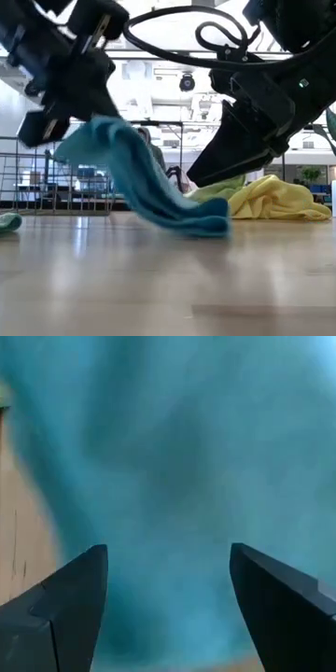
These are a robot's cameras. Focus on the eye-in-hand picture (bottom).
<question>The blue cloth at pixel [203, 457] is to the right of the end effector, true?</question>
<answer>yes</answer>
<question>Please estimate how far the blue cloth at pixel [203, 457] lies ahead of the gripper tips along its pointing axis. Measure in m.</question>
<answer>That'd be 0.070m.</answer>
